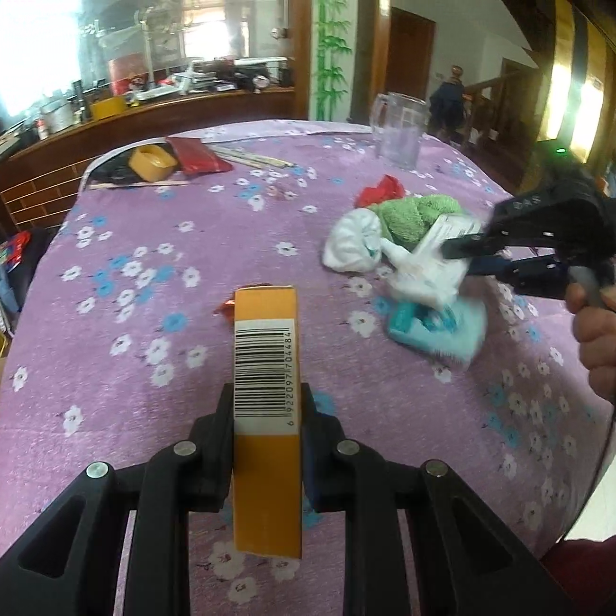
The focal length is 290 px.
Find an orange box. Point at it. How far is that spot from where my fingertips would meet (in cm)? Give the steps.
Where the fingertips would meet: at (266, 392), depth ≈ 13.1 cm
Orange box: at (266, 340), depth ≈ 10.5 cm
Ahead = object depth - fingertip depth = 10.5 - 13.1 = -2.6 cm
Right of the fingertips ≈ 0.0 cm
Down from the fingertips ≈ -2.6 cm
Total distance = √(ahead² + right² + down²) = √((-2.6)² + 0.0² + (-2.6)²) = 3.7 cm
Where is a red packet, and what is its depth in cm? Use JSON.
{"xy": [198, 156], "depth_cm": 42.4}
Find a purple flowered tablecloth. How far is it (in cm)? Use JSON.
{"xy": [136, 360], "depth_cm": 21.7}
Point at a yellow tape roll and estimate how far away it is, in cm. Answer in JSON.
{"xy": [152, 160], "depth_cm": 39.1}
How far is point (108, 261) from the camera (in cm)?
29.5
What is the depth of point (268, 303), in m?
0.110
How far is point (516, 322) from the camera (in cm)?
23.7
